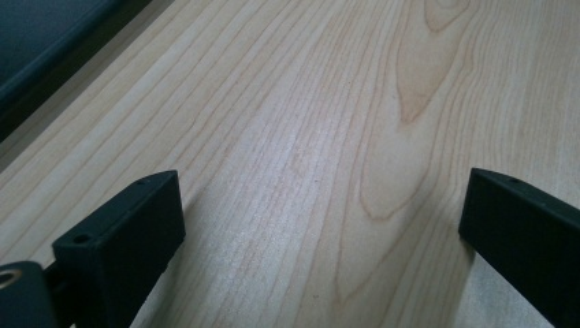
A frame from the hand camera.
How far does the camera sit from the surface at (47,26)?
15.3 cm
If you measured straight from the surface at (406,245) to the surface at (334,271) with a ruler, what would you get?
3.1 cm
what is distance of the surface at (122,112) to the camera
14.3 cm
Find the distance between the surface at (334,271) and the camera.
11.2 cm
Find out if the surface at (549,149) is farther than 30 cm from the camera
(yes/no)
no
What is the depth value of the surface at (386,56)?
16.1 cm
